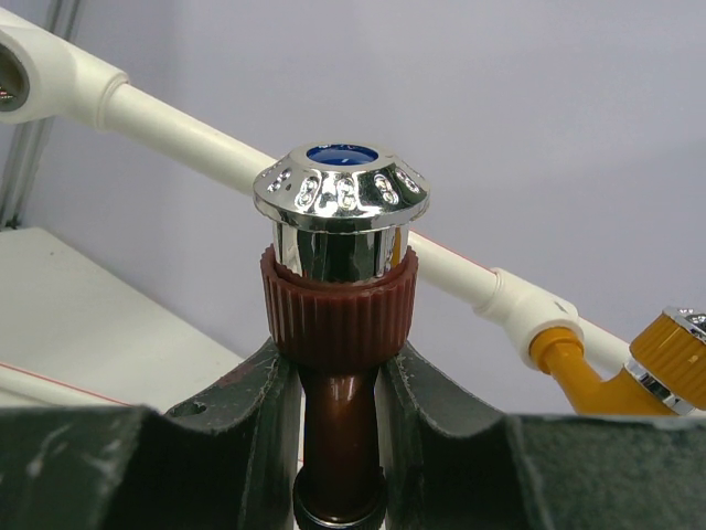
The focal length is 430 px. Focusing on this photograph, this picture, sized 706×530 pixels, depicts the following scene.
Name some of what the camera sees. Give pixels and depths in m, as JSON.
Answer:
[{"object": "reddish-brown faucet", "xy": [340, 320], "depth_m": 0.098}]

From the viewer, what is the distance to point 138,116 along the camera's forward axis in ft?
0.663

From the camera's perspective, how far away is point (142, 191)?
2.400 ft

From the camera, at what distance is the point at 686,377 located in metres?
0.165

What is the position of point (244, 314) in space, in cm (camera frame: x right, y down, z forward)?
(-18.6, 7.8, 74.2)

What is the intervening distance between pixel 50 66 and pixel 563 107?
0.583 metres

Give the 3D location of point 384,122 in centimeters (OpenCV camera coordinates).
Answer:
(4.6, -21.3, 62.8)

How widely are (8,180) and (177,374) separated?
1.583 feet

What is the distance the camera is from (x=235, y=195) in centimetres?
70.0

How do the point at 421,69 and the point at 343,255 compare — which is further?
the point at 421,69

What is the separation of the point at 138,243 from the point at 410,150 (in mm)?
495

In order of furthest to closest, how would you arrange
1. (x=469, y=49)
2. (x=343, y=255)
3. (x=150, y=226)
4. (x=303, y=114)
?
(x=150, y=226), (x=303, y=114), (x=469, y=49), (x=343, y=255)

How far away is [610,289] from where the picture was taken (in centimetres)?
61.4

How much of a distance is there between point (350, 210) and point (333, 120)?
1.949ft

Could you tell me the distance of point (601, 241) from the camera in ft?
1.976

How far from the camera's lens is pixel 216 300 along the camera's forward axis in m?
0.747

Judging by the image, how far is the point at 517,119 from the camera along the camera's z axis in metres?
0.590

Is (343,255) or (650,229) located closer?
(343,255)
